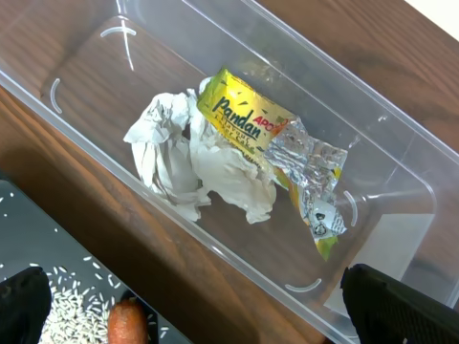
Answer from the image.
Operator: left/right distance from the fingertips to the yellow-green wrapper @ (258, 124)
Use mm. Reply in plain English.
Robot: The off-center distance of the yellow-green wrapper @ (258, 124) from the gripper centerline is 49mm to the right.
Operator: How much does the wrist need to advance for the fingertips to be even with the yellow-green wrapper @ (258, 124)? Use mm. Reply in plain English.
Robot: The approach depth from the fingertips to the yellow-green wrapper @ (258, 124) is about 160mm.
